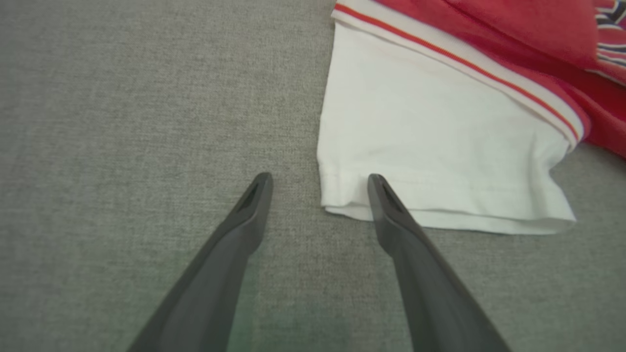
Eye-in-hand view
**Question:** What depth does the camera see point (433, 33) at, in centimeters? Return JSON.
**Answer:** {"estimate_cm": 13.7}

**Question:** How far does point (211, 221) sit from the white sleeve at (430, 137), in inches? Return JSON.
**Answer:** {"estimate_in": 4.3}

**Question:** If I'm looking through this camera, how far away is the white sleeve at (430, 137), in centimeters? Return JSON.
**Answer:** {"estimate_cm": 12.1}

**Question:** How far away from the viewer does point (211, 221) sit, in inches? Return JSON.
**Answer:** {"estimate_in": 3.7}

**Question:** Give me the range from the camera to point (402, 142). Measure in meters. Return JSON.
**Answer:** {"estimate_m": 0.118}

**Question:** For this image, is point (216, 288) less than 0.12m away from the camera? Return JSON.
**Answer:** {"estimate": true}

